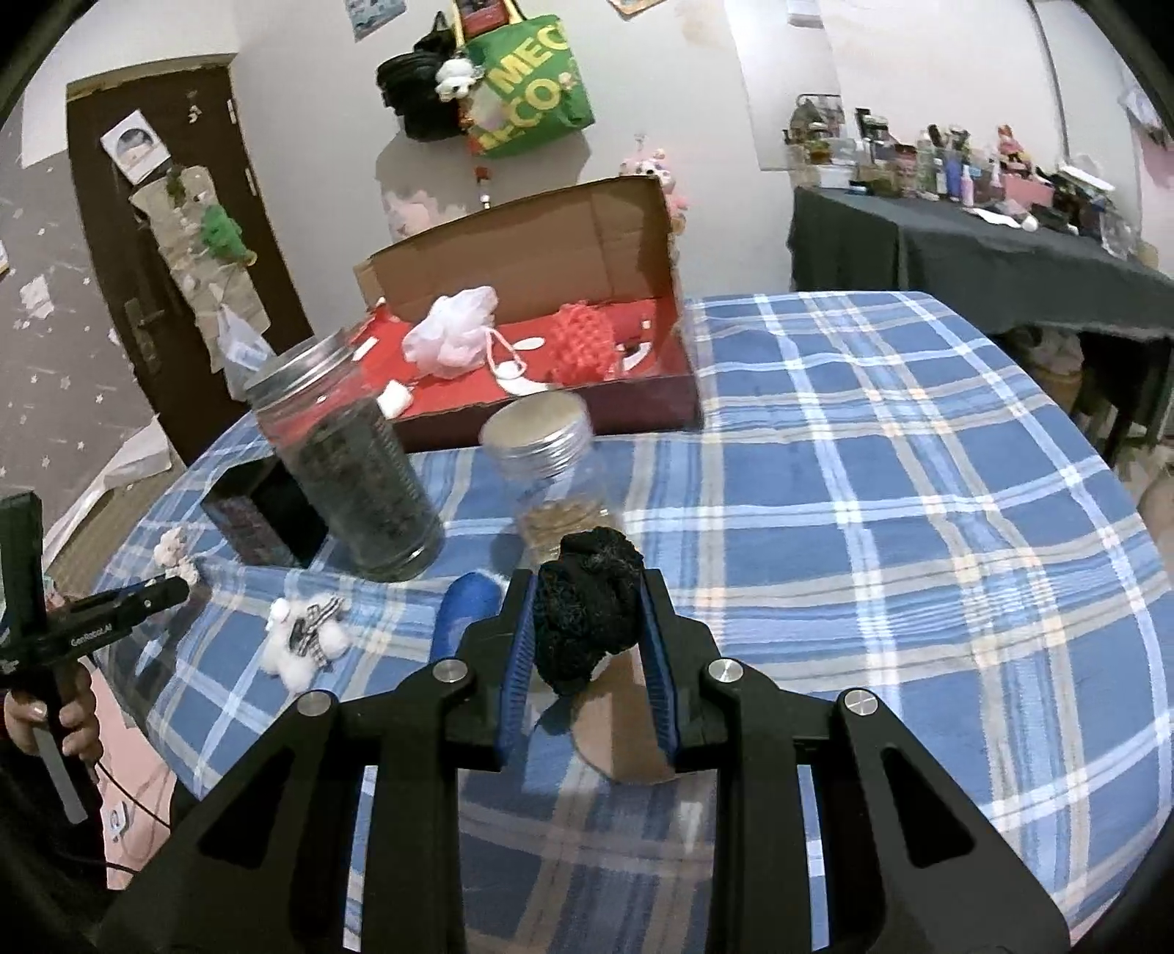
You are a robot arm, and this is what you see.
(1) Quick check: width of the silver lid located at (x=536, y=435), in centimetres? Leave out the unit.
Solution: 3.8
